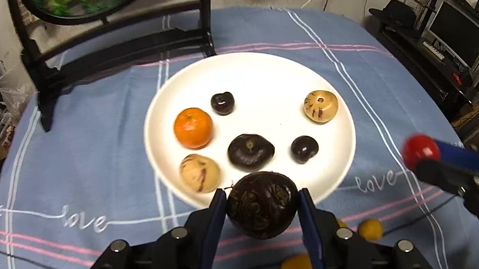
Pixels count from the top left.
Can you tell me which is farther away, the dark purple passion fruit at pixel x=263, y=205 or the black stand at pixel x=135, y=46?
The black stand is the farther one.
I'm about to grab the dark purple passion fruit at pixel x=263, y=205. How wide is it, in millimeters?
Around 40 mm across.
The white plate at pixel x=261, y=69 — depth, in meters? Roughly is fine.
It's 0.32 m away.
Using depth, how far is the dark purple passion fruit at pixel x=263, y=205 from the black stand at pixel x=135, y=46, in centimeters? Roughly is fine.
I get 34 cm.
